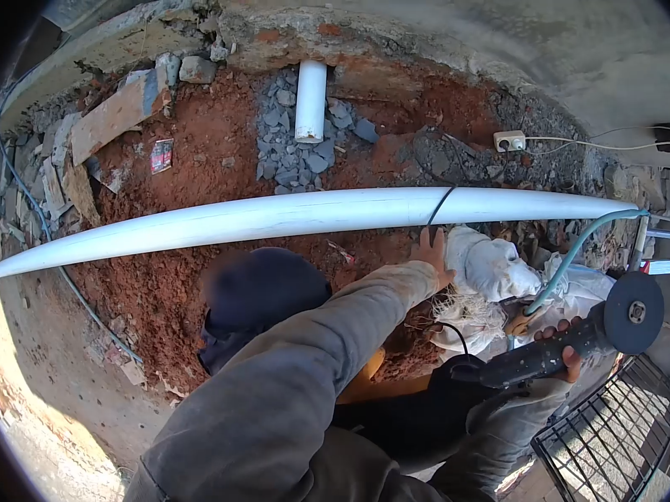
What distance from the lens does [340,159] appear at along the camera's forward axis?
0.833m

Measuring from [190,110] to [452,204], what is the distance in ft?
2.686

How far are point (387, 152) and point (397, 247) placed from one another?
0.284 meters

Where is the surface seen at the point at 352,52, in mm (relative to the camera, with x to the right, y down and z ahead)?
(36, -548, 554)

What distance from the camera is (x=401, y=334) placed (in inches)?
27.78

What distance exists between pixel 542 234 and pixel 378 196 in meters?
0.660

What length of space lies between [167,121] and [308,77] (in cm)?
46.1

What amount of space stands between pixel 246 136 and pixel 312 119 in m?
0.220

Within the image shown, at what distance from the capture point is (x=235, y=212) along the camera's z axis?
0.491 meters

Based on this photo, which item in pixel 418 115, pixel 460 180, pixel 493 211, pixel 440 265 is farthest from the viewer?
pixel 418 115

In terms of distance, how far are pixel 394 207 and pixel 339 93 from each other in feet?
1.856

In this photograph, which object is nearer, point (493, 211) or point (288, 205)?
point (288, 205)

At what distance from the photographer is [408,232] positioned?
0.703 m

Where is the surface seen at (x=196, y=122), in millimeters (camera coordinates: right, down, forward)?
(-443, -402, 653)

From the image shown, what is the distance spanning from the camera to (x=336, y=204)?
49.8 centimetres

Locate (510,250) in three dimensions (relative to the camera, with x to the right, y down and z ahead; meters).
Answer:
(0.385, -0.001, 0.473)

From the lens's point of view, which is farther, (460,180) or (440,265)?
(460,180)

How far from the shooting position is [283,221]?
49.9cm

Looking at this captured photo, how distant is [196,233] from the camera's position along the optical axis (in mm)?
494

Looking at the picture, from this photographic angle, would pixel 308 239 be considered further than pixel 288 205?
Yes

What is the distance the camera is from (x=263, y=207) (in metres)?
0.494

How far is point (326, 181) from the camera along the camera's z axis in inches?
32.83

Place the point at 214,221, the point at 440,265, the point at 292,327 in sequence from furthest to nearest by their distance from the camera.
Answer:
the point at 214,221 > the point at 440,265 > the point at 292,327
